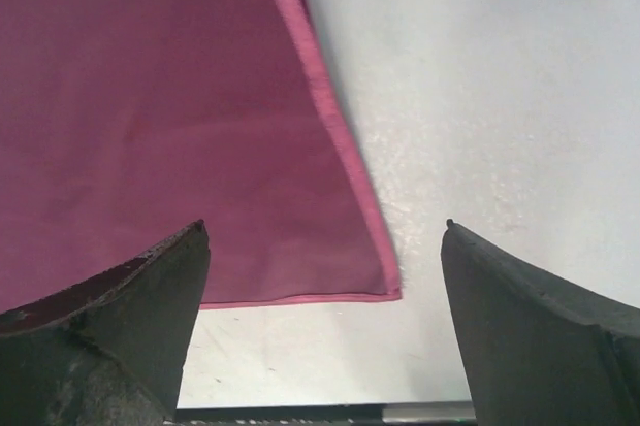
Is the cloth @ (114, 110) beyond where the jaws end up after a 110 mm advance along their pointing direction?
no
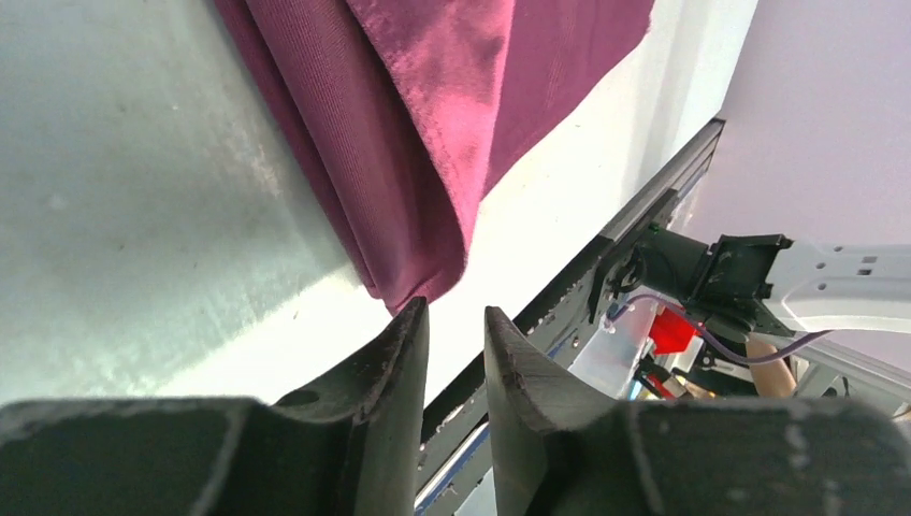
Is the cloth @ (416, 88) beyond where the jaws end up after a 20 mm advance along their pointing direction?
yes
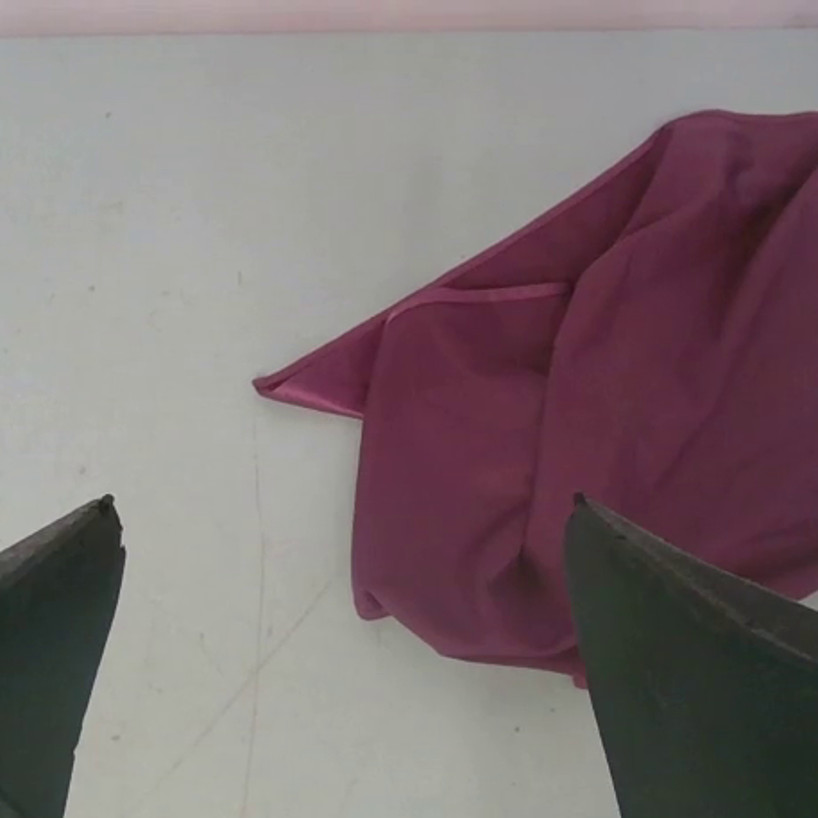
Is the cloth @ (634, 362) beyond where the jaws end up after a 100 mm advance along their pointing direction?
yes
